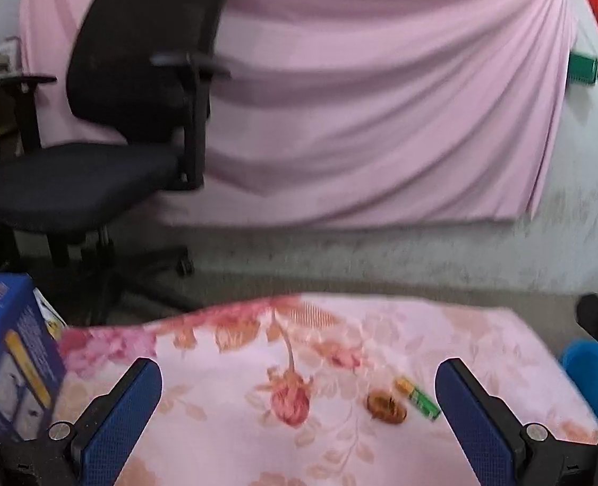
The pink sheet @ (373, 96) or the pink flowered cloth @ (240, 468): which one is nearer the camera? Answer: pink flowered cloth
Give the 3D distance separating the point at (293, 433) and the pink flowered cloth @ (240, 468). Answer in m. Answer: 0.04
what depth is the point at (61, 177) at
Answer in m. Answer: 0.45
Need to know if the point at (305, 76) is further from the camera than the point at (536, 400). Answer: yes
